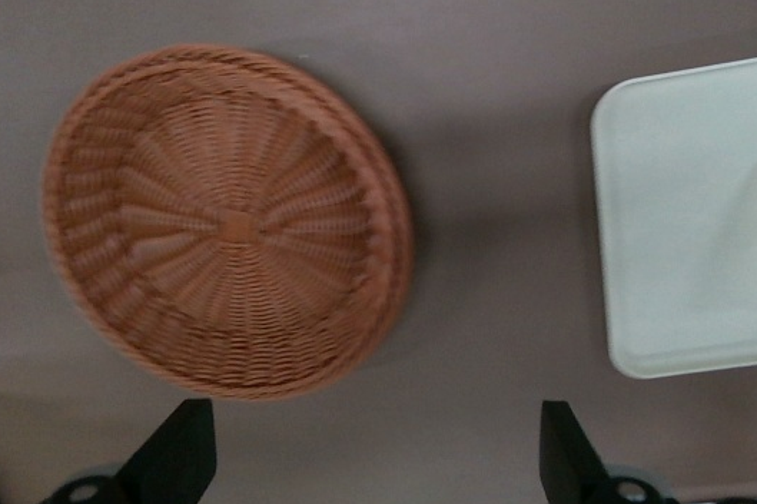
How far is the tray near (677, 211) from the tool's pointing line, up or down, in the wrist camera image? up: 0.019 m
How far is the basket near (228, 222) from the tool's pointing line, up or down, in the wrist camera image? up: 0.008 m
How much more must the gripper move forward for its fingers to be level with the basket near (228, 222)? 0.313 m
